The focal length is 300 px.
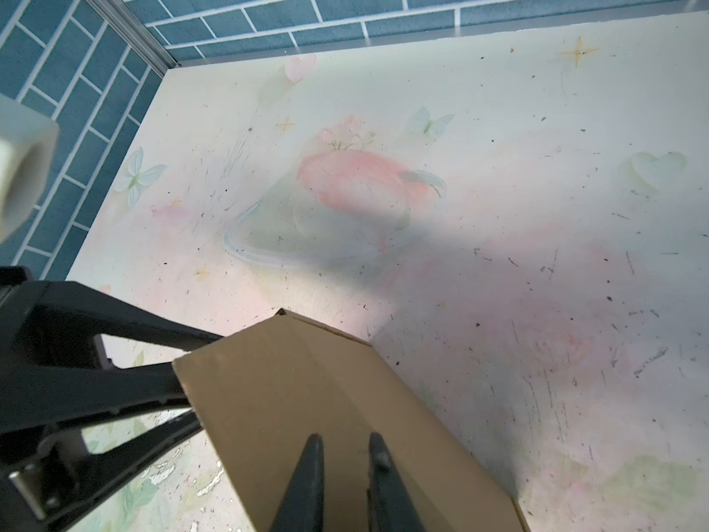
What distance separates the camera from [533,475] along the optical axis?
219mm

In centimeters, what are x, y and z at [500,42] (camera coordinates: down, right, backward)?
(-23.2, 16.2, -35.1)

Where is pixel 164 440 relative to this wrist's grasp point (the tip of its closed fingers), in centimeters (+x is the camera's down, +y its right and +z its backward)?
(1.0, -6.9, -1.6)

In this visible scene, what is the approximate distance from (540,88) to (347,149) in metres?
0.205

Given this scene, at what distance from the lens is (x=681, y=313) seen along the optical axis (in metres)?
0.226

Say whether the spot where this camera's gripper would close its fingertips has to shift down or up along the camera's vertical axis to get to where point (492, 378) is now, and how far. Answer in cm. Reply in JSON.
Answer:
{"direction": "down", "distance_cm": 3.2}

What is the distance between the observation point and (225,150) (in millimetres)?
440

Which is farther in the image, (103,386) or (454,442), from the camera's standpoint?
(454,442)

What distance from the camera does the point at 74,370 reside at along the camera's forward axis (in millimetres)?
98

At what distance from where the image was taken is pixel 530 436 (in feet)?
0.743

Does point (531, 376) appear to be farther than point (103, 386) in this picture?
Yes

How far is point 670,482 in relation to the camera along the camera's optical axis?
199 millimetres

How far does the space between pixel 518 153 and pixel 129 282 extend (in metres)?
0.518

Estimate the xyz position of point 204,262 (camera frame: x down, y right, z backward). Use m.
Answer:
(-0.003, -0.199, -0.384)

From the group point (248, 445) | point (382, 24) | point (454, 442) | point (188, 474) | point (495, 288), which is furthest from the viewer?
point (382, 24)

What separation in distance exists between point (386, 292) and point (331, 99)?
26.2 cm

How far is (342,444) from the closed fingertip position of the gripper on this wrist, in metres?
0.008

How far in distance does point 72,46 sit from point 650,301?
80.6 centimetres

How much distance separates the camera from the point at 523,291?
26.1 cm

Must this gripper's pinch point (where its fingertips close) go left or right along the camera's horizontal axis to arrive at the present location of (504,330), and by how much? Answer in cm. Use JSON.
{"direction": "right", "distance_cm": 12.9}

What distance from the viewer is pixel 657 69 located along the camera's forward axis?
29.0cm

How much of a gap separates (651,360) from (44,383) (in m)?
0.339

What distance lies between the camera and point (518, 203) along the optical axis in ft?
0.941

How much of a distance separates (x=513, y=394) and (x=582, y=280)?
0.336 feet

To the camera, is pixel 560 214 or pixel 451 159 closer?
pixel 560 214

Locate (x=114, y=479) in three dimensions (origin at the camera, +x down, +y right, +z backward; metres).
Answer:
(0.074, -0.090, -0.104)

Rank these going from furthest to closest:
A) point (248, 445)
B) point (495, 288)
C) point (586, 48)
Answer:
1. point (586, 48)
2. point (495, 288)
3. point (248, 445)
